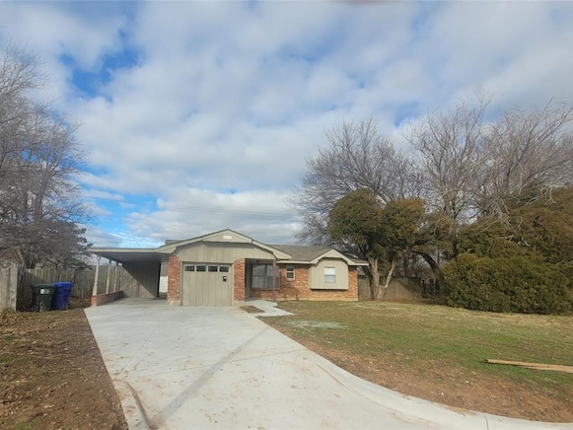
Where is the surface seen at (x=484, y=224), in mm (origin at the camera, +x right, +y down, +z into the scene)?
(10842, 518, 21317)

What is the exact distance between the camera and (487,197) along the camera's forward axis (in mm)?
22736

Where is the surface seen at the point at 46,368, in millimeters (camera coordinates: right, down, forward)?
(-3800, 2433, 5967)

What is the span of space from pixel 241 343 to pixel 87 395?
374 centimetres

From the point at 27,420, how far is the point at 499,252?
834 inches

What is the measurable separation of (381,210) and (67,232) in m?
18.0

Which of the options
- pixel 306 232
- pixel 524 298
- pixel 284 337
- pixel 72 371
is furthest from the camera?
pixel 306 232

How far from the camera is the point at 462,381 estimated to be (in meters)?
5.85

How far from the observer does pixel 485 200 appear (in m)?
22.9

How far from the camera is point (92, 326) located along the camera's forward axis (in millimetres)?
10322

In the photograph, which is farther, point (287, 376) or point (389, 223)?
point (389, 223)

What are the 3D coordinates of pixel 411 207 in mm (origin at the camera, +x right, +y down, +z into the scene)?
(7526, -440, 23298)

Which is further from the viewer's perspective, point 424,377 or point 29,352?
point 29,352

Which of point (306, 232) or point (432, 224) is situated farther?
point (306, 232)

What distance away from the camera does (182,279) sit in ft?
56.0

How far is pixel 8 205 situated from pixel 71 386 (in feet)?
32.4

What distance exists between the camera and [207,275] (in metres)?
17.4

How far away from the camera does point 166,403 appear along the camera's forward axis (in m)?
4.69

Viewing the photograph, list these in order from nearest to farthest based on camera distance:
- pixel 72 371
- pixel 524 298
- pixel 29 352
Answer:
1. pixel 72 371
2. pixel 29 352
3. pixel 524 298

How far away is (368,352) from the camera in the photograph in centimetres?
748

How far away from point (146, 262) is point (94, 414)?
20.0 m

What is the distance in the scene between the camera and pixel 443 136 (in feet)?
82.6

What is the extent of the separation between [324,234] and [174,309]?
50.7 feet
